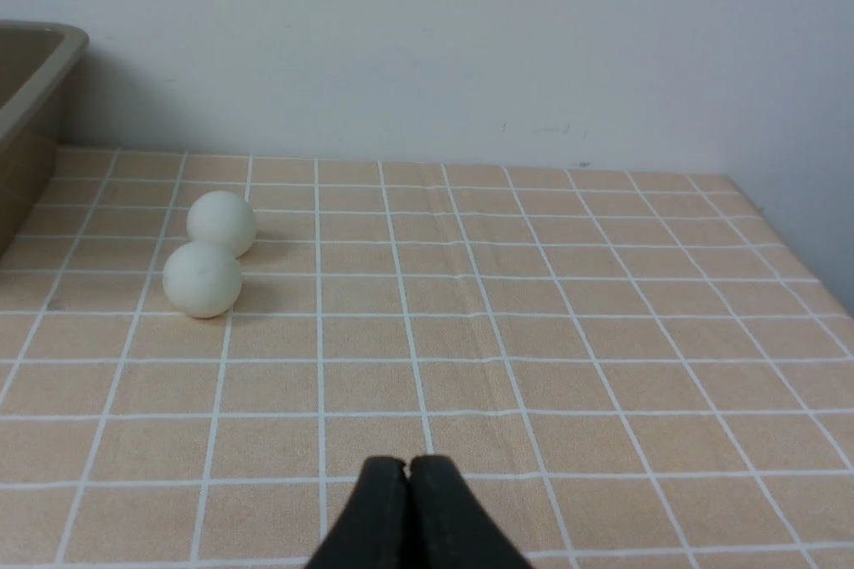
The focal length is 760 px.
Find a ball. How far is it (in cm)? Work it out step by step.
Position in the image: (200, 273)
Edge pixels: (163, 279), (241, 279)
Span in the image = 241 - 163 = 78 px
True span: about 3.9 cm
Depth = focal length * true span / span in the image = 760 * 3.9 / 78 = 38.0 cm
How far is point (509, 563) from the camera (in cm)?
8.4
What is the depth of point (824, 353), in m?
0.42
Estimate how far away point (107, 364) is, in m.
0.37
